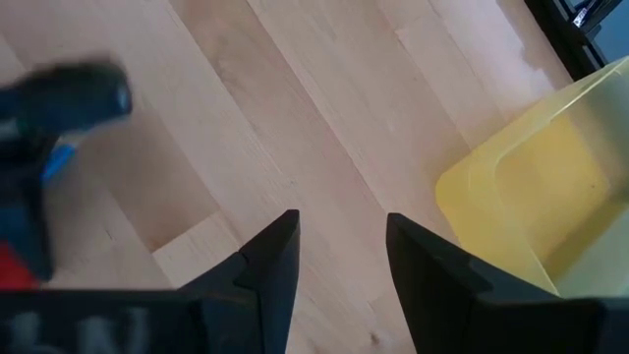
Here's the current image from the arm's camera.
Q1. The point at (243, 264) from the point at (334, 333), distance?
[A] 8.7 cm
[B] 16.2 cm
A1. B

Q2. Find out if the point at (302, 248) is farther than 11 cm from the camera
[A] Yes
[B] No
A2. A

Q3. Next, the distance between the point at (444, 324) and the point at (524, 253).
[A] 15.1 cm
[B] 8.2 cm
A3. A

